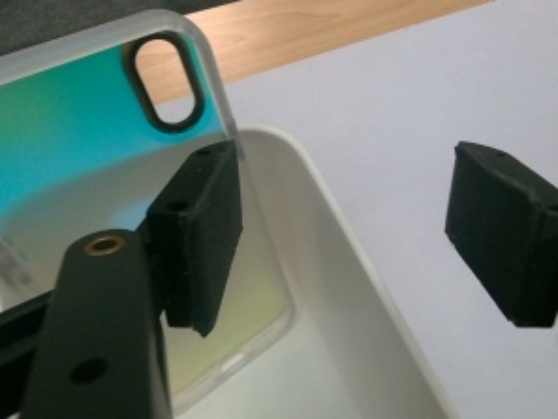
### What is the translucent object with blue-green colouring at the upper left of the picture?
It is a phone case with a black-rimmed oval opening.

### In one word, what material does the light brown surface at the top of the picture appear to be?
Wood

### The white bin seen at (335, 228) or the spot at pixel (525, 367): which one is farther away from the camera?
The spot at pixel (525, 367).

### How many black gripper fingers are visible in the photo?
Two gripper fingers

